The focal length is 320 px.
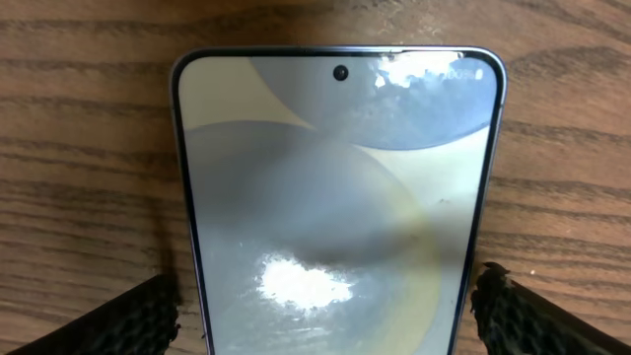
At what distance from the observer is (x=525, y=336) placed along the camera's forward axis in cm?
6.6

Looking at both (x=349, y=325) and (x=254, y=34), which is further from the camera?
(x=349, y=325)

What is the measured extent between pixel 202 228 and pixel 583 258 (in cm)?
11.8

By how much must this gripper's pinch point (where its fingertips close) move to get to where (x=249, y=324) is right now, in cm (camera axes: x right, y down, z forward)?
(-1.9, 1.0, 0.1)

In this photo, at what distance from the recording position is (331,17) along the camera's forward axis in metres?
0.08

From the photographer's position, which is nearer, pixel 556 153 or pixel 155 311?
pixel 155 311

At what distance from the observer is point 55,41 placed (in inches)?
2.97

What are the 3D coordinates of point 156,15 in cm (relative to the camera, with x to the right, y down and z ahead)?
(-3.7, -3.8, 7.4)

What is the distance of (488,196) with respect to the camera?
3.67 inches

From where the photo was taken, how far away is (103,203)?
8.9 centimetres

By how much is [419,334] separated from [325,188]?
59 mm

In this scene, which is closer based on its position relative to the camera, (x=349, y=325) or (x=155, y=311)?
(x=155, y=311)

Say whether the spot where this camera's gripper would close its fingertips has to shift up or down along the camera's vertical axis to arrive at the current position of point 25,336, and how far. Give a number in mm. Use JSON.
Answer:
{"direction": "down", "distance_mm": 18}

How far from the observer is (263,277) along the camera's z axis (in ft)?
0.30

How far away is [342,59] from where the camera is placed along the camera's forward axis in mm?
76

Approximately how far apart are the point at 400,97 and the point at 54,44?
0.274 ft

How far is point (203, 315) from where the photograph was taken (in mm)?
95

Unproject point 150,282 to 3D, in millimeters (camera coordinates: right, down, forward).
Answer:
(-47, 29, 90)

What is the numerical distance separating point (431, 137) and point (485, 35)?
1.12 inches

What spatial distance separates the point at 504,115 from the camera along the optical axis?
86 mm

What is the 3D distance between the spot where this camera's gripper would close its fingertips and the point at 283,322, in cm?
1.3

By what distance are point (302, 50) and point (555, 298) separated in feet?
0.37

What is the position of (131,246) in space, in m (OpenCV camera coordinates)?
(-0.054, 0.020, 0.094)

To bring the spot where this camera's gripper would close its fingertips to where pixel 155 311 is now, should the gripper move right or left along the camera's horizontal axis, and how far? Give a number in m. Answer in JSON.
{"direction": "left", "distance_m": 0.033}
